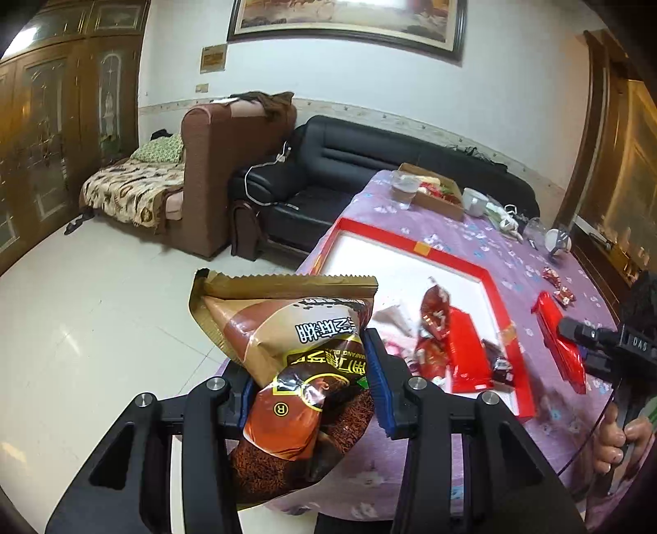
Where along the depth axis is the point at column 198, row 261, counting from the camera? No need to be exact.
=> About 144 cm.
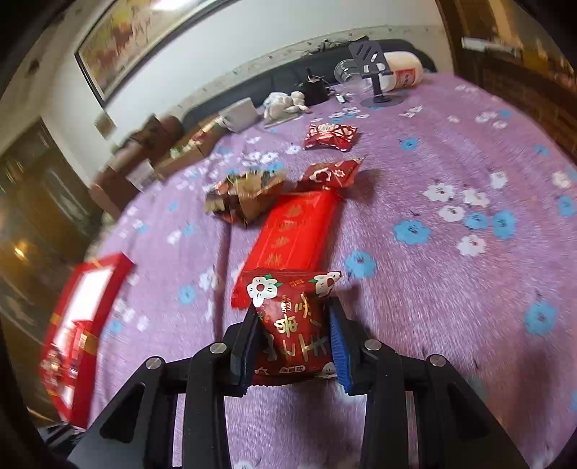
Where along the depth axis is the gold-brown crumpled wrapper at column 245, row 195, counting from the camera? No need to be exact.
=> About 18 cm.
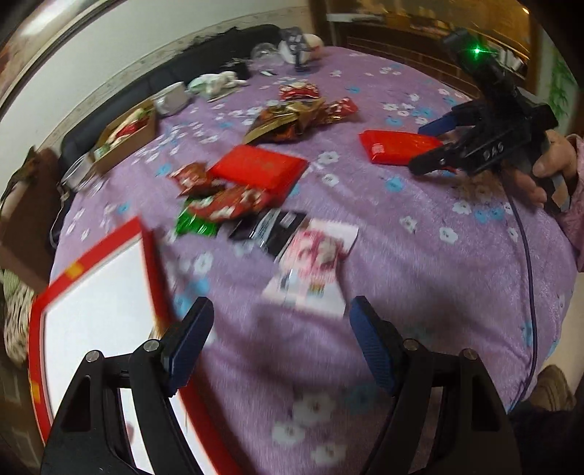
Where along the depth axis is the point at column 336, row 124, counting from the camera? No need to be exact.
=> About 27 cm.
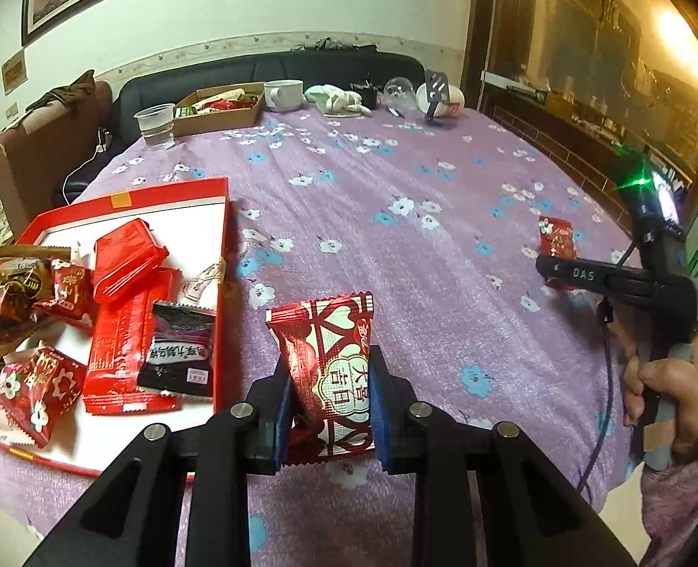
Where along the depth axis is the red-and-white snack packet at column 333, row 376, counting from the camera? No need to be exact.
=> About 11 cm.
